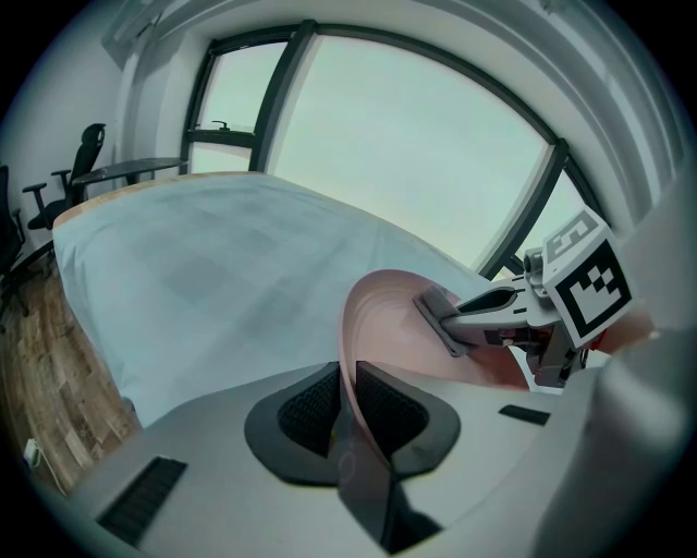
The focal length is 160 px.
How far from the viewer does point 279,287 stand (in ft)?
0.500

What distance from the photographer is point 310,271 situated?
191 millimetres

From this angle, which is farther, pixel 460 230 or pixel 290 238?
pixel 460 230

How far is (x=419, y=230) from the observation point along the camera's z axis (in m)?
0.930

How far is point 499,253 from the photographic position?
801mm

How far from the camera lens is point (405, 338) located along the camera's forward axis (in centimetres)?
15.3

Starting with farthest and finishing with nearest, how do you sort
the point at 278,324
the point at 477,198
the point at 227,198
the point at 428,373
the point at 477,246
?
the point at 477,246 → the point at 477,198 → the point at 227,198 → the point at 428,373 → the point at 278,324

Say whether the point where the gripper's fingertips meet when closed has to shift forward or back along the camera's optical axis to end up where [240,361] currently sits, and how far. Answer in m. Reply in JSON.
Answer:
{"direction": "back", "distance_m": 0.022}

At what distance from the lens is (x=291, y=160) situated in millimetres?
876

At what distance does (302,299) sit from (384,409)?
11.4 cm

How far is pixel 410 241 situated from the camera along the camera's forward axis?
54.7cm

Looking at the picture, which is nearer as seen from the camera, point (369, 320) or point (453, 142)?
point (369, 320)

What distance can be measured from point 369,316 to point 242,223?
0.227 meters

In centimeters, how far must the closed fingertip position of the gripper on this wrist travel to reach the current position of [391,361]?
4.2

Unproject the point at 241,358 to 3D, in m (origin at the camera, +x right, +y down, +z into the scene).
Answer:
(-0.070, 0.051, 0.089)

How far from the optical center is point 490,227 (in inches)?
31.79

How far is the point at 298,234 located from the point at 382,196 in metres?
0.795

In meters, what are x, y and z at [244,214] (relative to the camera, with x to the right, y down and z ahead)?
(-0.181, -0.112, 0.244)

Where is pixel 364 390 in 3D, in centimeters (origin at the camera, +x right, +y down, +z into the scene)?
(0.9, 6.9, 9.1)

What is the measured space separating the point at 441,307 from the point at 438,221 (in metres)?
0.890

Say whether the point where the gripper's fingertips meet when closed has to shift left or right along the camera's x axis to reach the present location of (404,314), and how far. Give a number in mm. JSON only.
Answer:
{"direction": "right", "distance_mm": 53}

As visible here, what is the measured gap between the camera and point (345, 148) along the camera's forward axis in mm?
788

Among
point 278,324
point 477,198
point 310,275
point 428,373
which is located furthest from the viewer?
point 477,198

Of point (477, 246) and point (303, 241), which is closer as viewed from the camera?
point (303, 241)

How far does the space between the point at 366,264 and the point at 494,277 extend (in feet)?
3.672

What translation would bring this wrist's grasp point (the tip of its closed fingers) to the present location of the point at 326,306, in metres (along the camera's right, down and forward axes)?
(-0.031, -0.027, 0.048)

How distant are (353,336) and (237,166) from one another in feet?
4.601
